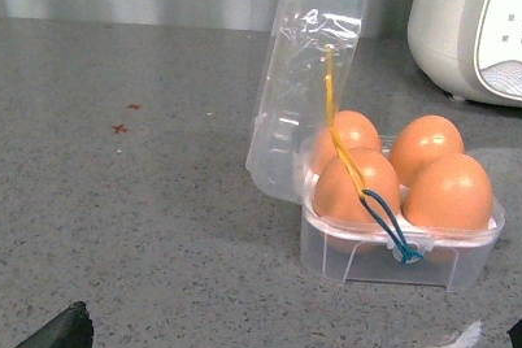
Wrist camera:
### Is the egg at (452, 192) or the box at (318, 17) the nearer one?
the box

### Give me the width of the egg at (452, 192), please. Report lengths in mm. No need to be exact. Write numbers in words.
thirty-eight millimetres

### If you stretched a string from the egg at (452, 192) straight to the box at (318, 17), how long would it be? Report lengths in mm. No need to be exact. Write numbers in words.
one hundred six millimetres

